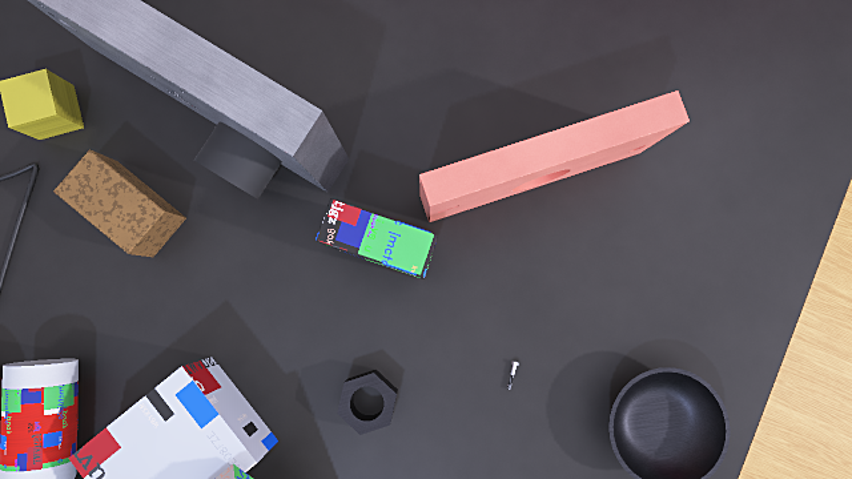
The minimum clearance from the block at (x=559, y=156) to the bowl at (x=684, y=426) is 6.0 inches.
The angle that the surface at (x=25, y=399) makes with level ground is 10 degrees.
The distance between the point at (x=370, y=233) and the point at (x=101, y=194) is 7.6 inches.
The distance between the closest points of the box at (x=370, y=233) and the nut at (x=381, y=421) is 3.0 inches.
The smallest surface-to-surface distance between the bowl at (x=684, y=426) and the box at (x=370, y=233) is 6.3 inches.
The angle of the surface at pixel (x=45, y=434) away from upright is 49 degrees.
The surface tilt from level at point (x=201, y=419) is 0 degrees.
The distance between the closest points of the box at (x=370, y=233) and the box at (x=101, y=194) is 4.4 inches.
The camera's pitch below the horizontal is 85 degrees.
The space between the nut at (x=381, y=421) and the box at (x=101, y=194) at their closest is 6.8 inches.
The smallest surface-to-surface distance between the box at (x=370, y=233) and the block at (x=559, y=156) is 0.5 inches.
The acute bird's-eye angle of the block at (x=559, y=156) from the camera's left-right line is 18 degrees.
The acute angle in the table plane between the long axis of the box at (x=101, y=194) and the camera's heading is 53 degrees.
